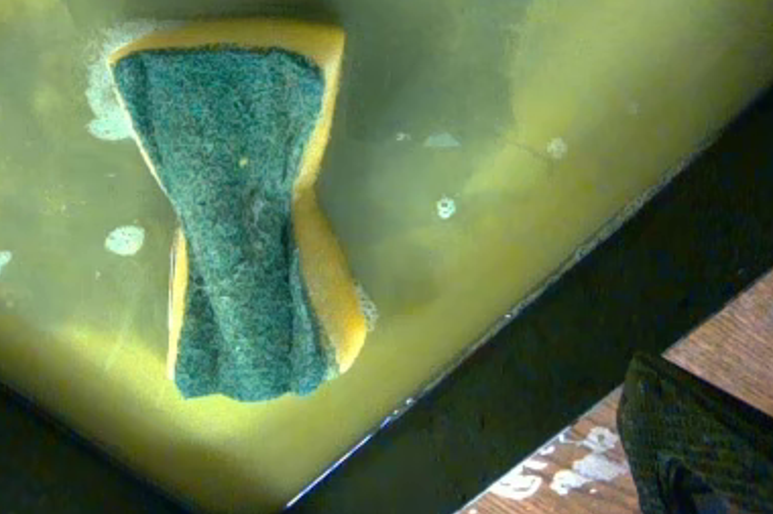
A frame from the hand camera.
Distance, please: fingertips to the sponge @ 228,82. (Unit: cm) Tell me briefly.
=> About 6.7 centimetres from the sponge @ 228,82.
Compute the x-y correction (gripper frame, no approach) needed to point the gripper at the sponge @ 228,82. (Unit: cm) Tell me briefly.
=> It's 1.4 centimetres to the left and 2.7 centimetres up.
